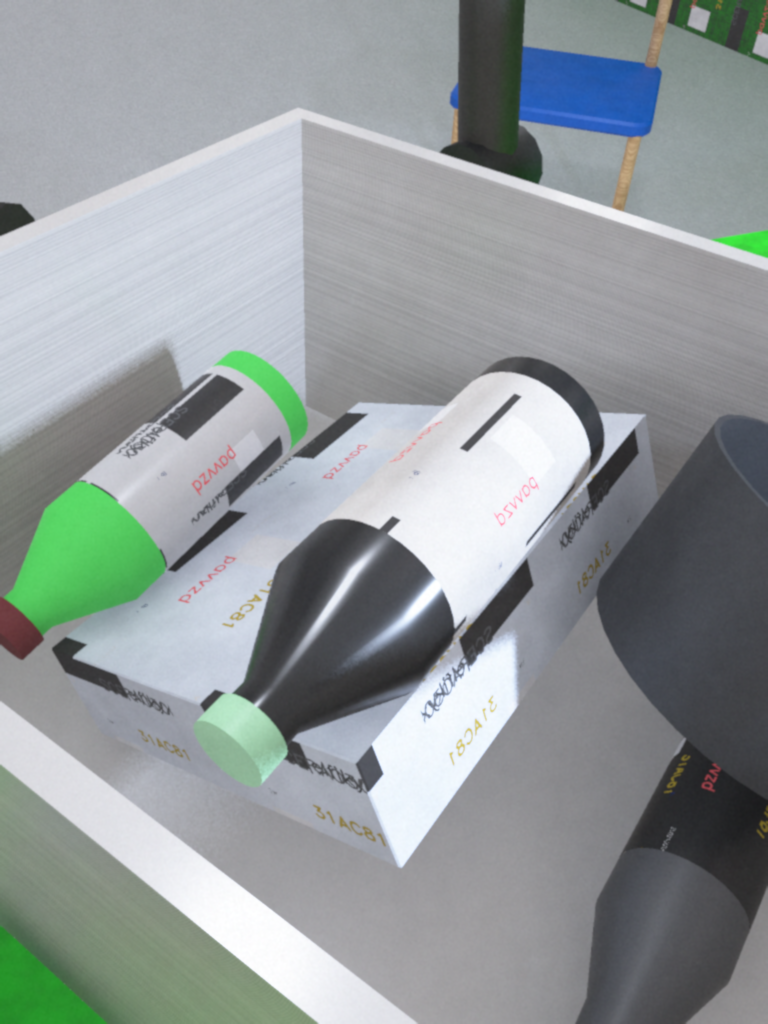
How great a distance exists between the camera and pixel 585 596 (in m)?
0.455

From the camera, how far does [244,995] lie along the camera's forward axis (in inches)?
8.46

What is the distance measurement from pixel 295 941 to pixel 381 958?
232 millimetres

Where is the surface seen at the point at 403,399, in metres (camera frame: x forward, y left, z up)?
(0.634, -0.014, 0.078)

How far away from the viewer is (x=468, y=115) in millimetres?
655

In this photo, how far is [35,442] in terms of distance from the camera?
48.5cm

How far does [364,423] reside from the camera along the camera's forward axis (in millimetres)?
583

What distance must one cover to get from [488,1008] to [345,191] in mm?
452

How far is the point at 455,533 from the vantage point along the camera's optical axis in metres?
0.336

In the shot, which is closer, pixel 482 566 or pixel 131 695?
pixel 482 566

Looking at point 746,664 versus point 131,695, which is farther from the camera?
point 131,695

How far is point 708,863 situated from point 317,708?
0.640 ft

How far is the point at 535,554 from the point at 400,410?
20.1 cm

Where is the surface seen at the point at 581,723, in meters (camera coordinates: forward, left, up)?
(0.503, -0.109, -0.117)

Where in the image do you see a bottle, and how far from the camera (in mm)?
(407, 561), 322 mm

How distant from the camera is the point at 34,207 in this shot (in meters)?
2.487

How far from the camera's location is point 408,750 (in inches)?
13.83

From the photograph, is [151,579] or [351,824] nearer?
[351,824]
